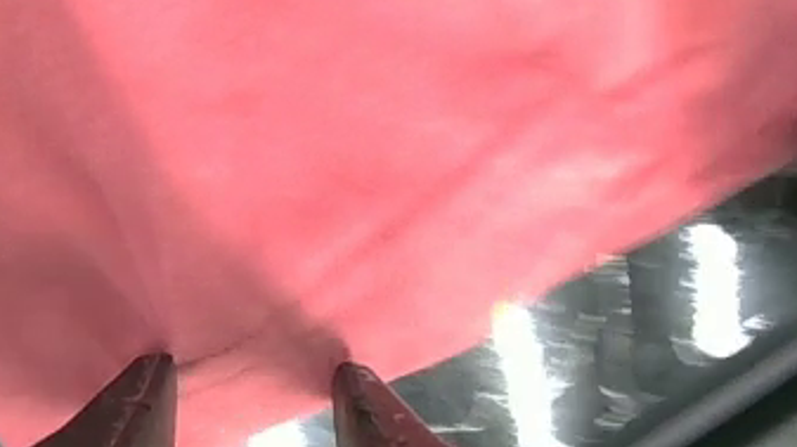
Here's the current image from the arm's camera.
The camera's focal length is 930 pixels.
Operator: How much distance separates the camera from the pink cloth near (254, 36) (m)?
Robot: 0.141 m
